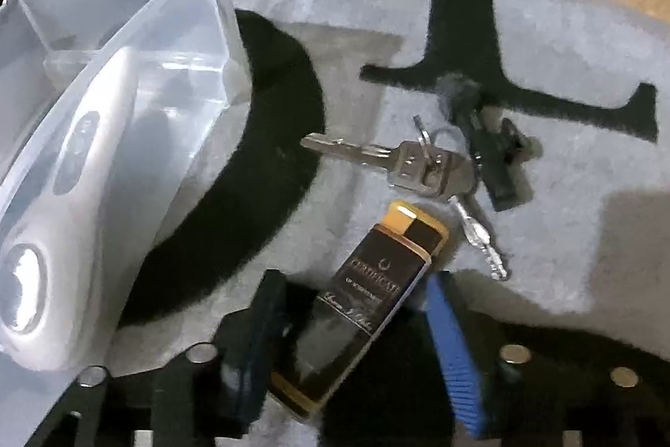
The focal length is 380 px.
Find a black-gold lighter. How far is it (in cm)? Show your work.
Pixel: (363, 296)
Edges: (327, 287), (382, 329)
Span in pixels = √((382 − 327)² + (329 − 287)²) = 69 px
True span ≈ 2.2 cm
Depth = focal length × true span / span in pixels = 380 × 2.2 / 69 = 12.1 cm
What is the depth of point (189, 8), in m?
0.137
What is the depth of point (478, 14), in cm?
20.5
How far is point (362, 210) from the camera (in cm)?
14.2
